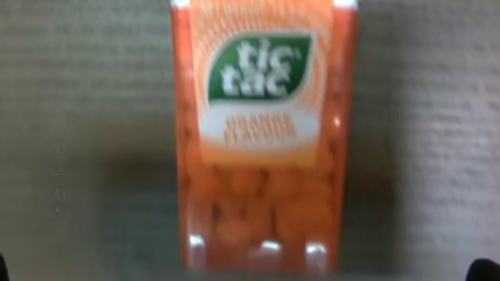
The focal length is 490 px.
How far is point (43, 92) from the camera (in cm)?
12.0
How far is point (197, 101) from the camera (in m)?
0.104
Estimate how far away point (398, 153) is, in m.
0.118
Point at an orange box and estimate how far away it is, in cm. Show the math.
Pixel: (263, 40)
Opposite edges: (177, 132), (346, 132)
Span in the image = 346 − 177 = 169 px
Real span ≈ 3.6 cm
Depth = focal length × real span / span in the image = 490 × 3.6 / 169 = 10.4 cm
